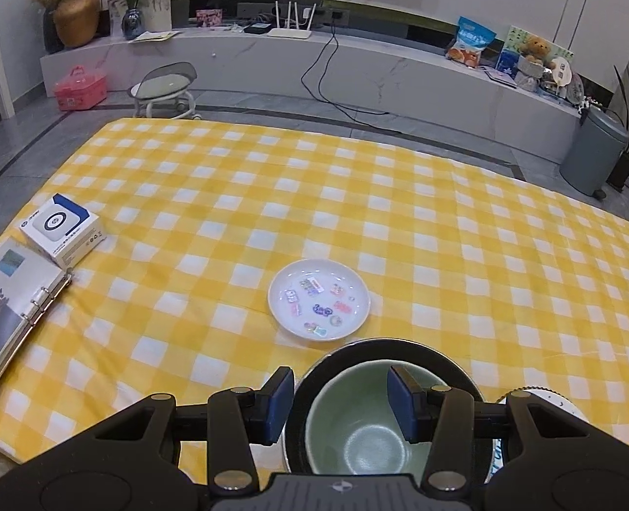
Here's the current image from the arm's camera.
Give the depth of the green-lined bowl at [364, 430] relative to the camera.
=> 21.9 centimeters
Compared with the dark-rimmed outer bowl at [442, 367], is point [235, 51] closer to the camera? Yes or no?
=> No
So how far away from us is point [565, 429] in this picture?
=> 6.6 centimeters
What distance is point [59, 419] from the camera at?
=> 24.5 centimeters
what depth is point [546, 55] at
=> 138.0 centimeters
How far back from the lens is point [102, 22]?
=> 163.0 centimeters
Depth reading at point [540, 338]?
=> 34.7 centimeters
